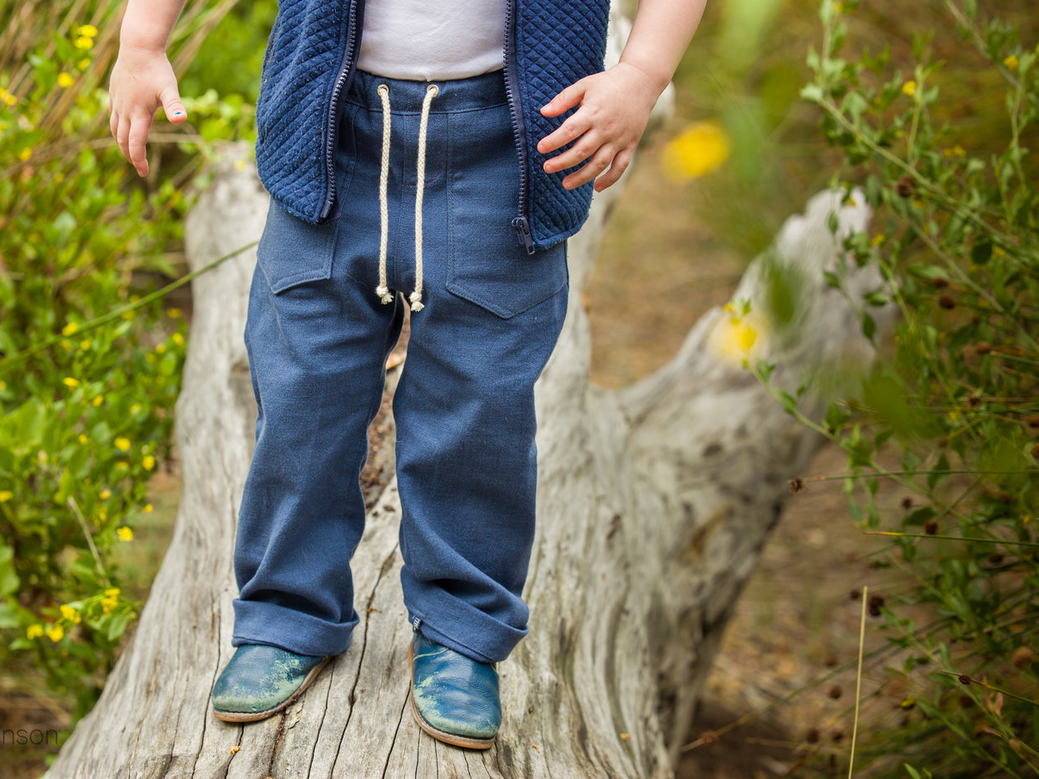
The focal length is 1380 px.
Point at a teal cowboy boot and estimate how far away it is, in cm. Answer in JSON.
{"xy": [261, 682], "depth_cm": 109.5}
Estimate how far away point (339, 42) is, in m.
1.011
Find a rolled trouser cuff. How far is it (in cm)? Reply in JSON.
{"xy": [289, 628], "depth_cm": 112.1}
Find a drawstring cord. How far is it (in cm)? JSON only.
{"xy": [419, 196], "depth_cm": 103.0}
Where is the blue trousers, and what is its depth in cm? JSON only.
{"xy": [434, 384], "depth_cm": 108.0}
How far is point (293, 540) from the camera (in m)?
1.115
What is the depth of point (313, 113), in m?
1.021
